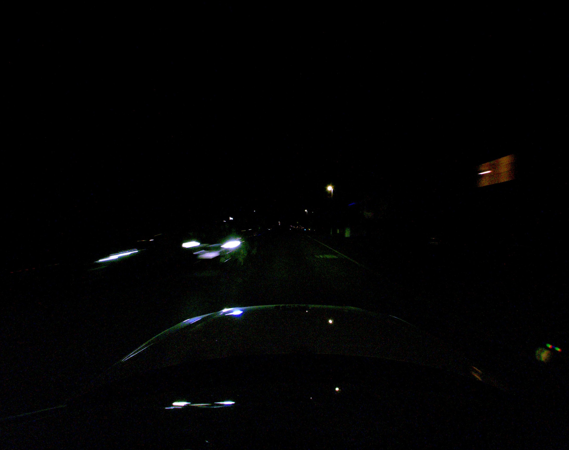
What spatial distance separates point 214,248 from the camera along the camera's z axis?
756cm

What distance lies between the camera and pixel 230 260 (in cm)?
783

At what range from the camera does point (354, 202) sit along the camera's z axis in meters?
28.8

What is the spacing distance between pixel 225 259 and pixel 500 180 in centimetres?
1276

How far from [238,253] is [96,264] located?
3813 millimetres

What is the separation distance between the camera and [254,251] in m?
11.0

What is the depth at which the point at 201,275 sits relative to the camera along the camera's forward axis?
6.62 m

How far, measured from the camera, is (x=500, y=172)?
9889 mm

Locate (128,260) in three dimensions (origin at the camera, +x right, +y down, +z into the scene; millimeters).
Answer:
(-4596, 1025, 6105)

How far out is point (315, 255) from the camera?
1025 centimetres

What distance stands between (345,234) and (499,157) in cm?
1708

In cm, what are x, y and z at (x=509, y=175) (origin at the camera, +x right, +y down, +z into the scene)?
(988, -212, 952)

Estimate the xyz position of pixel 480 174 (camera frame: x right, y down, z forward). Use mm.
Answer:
(11311, -2861, 12513)

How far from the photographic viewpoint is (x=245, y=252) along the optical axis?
8372 millimetres

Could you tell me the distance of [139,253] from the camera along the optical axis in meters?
6.58
